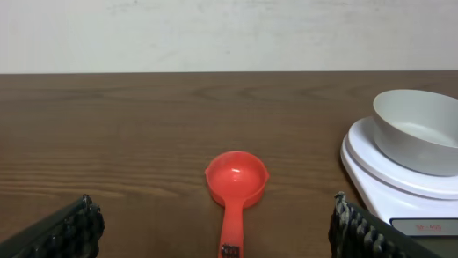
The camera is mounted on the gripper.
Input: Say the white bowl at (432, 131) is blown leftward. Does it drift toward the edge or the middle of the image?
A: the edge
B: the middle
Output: B
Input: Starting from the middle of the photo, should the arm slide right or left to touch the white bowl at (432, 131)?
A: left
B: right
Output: B
